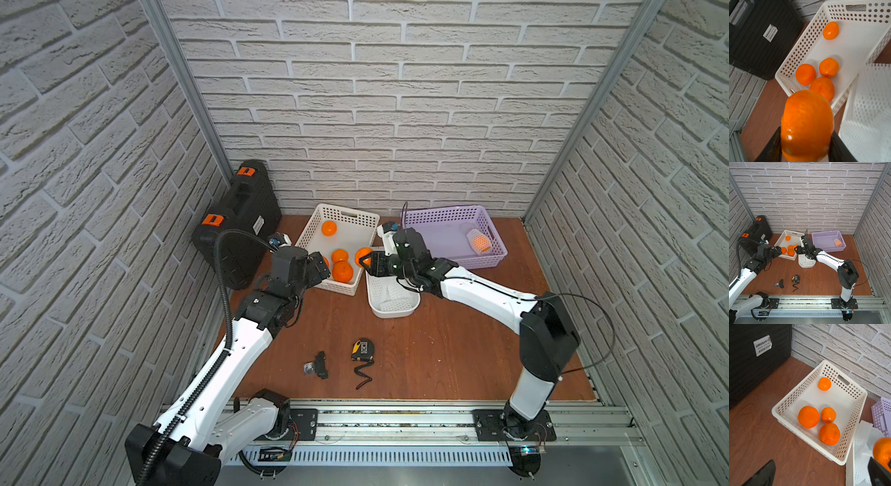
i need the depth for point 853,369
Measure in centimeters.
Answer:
48.1 centimetres.
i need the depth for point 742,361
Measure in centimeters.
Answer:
27.6 centimetres.
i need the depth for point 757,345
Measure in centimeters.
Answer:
29.0 centimetres.
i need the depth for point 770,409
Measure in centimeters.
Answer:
36.8 centimetres.
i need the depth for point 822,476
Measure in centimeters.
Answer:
29.8 centimetres.
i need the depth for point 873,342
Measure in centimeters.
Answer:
37.0 centimetres.
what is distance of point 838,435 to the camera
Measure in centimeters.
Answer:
Point 838,435 sits about 30.4 centimetres away.
